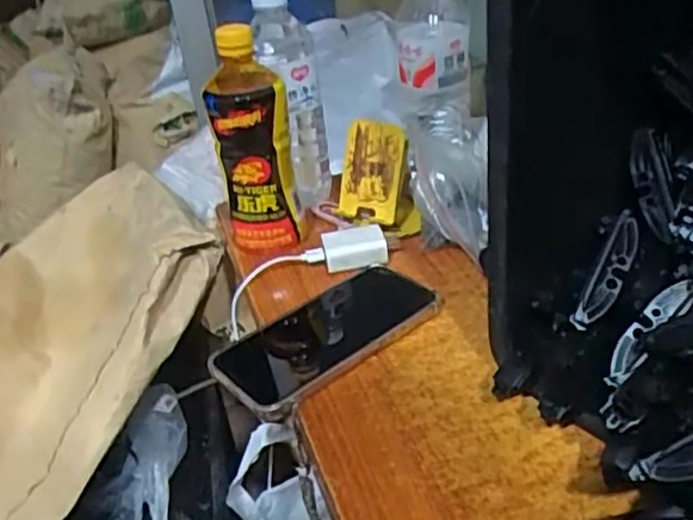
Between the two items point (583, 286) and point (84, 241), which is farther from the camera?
point (84, 241)

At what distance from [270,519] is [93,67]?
111.2cm

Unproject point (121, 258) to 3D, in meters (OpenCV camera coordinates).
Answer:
(-0.262, -0.002, 0.818)

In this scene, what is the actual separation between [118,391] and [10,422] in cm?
12.7

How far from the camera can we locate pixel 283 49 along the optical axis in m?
0.663

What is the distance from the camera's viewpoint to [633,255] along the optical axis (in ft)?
1.339

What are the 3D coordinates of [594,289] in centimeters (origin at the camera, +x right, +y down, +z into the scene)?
(14.6, 1.7, 39.9)

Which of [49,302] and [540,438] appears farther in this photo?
[49,302]

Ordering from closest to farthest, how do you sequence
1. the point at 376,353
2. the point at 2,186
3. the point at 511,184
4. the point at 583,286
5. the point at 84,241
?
1. the point at 583,286
2. the point at 376,353
3. the point at 511,184
4. the point at 84,241
5. the point at 2,186

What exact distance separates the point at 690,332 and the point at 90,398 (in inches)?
22.92

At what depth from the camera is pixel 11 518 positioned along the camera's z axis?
0.707 meters

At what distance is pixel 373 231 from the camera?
599 mm

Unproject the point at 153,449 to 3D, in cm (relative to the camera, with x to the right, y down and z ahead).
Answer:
(-23.0, 22.6, 83.1)

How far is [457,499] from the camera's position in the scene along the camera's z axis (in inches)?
15.08

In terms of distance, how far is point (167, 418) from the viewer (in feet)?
2.814

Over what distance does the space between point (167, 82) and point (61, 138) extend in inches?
9.24

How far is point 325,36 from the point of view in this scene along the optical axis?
1179 mm

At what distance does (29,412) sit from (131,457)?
0.143m

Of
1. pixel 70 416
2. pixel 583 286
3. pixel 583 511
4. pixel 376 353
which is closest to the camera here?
pixel 583 511

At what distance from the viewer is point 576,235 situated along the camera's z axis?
62.9 centimetres

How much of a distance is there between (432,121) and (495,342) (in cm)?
33.7

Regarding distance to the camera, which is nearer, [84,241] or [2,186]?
[84,241]

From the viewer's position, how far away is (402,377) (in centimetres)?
47.7
